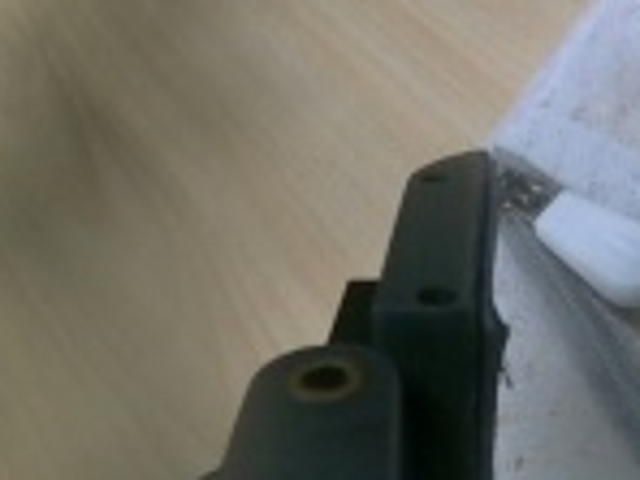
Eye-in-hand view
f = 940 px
> Distance from the spot at pixel column 309, row 252 to the spot at pixel column 240, row 157 (meters)? Leave out the unit.
0.03
> Determine whether the spot at pixel column 348, row 460 or the spot at pixel column 309, row 252 is closer to the camera.
spot at pixel column 348, row 460
> Depth of the spot at pixel column 240, row 157 from the viewer (meters)? Leave out the unit.
0.19
> quick check: the spot at pixel column 6, row 218 or the spot at pixel column 443, row 214 closer to cam?
spot at pixel column 443, row 214
